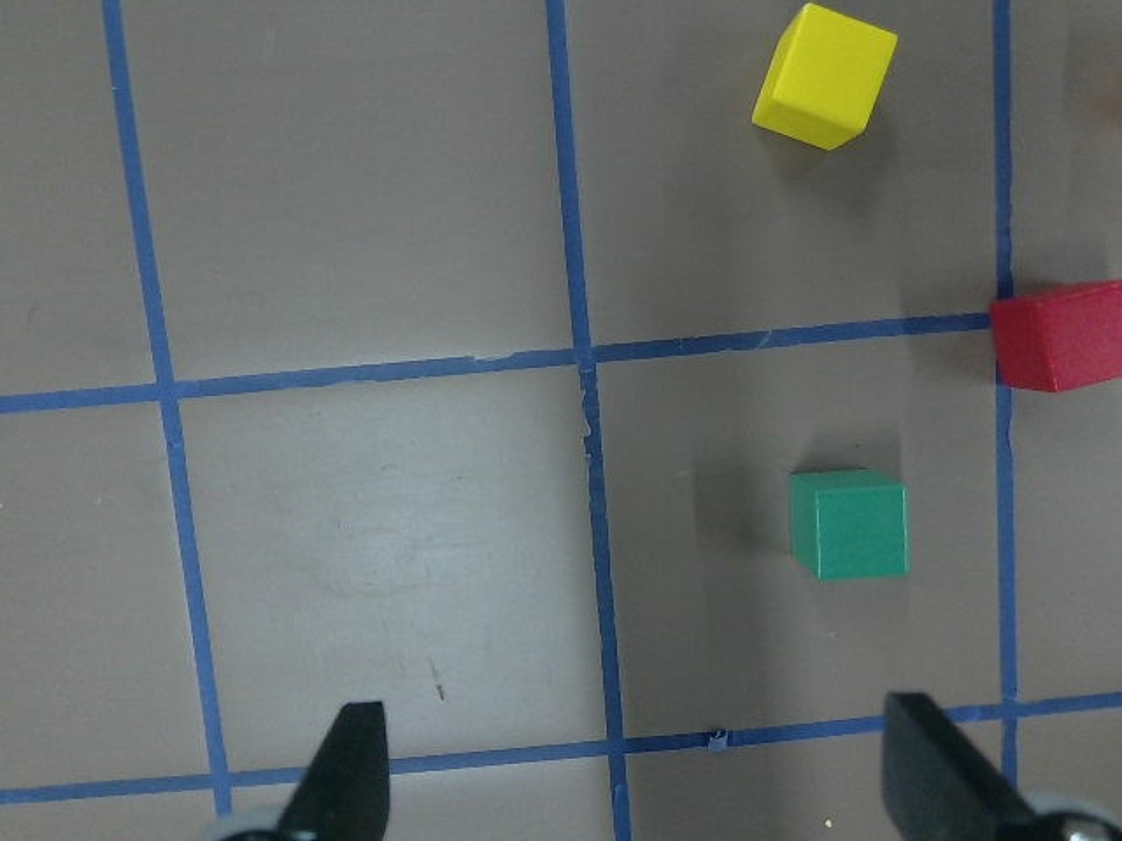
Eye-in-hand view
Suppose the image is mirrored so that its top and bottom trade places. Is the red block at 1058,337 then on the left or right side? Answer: Right.
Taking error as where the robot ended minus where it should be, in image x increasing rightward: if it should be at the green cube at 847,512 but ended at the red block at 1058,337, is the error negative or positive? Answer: Positive.
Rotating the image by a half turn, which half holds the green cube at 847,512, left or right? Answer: Left.
